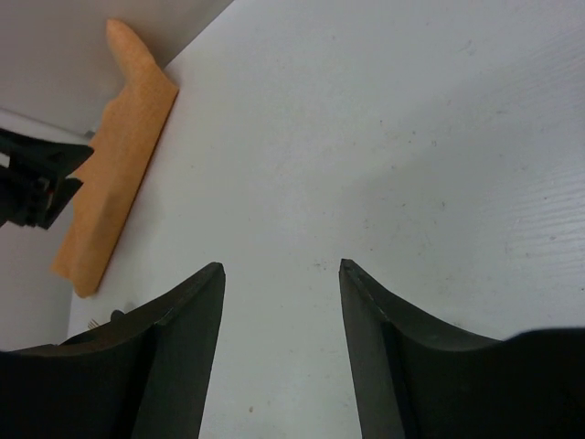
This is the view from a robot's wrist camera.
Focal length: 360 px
1. Which is further off, the spot at column 260, row 415 or the spot at column 420, row 419?
My answer is the spot at column 260, row 415.
2. Would the spot at column 513, row 349 be more than 0.089m from the camera in this shot?
no
3. Looking at this photo, is the spot at column 329, row 326 farther from the camera than the spot at column 232, row 291?
no
4. Please give distance of the spot at column 420, row 419 from the spot at column 513, row 349.
Somewhere around 0.033m.
5. If I drew a straight line from the spot at column 260, row 415 to the spot at column 547, row 314, how long would it be?
I'd say 0.238m.
6. Give me the range from the camera to the spot at column 349, row 215.
Its depth is about 0.285m.
7. Please estimate how far the spot at column 349, row 215 lies from the spot at column 329, row 326.
The distance is about 0.088m.
